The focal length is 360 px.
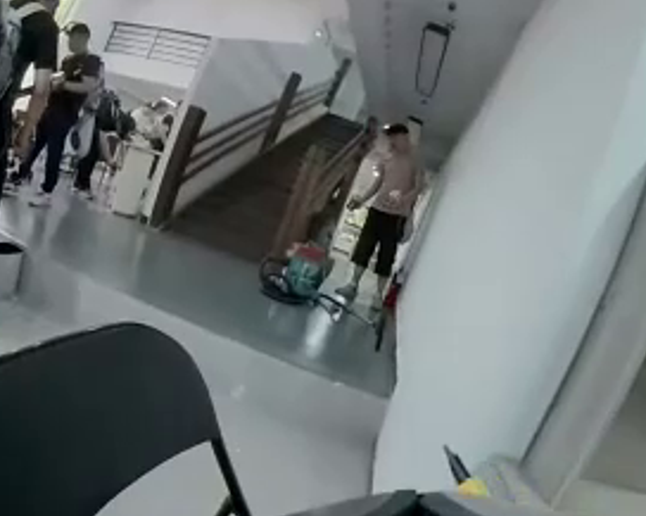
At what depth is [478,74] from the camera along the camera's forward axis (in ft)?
10.269

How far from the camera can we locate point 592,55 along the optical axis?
662 millimetres

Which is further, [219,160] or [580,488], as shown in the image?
[219,160]

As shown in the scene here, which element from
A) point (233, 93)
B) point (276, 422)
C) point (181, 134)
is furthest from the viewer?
point (233, 93)

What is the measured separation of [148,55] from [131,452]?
4790 mm

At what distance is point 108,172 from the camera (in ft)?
12.230

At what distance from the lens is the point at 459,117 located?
402.3 cm

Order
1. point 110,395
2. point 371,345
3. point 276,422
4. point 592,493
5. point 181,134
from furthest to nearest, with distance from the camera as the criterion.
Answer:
point 181,134 > point 371,345 > point 276,422 > point 592,493 > point 110,395

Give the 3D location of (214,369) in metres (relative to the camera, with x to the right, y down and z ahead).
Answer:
(-0.556, 0.539, 1.762)

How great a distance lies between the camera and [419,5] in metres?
2.687

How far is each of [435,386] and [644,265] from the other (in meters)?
0.706

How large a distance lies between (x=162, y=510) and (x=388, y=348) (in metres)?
1.759

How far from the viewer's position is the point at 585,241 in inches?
18.25

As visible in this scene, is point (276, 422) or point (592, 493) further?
point (276, 422)

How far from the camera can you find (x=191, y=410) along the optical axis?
0.479 meters

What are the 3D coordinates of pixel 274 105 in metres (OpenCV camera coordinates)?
(-0.720, -2.107, 5.041)

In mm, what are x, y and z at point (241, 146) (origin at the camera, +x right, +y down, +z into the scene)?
(-1068, -1431, 4721)

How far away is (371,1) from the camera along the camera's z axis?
2.850 metres

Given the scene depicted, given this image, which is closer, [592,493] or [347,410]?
[592,493]

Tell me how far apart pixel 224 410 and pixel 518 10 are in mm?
3209

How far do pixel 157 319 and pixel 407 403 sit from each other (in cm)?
130.8

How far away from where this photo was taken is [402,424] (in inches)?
46.42

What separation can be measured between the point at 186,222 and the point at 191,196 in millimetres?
361
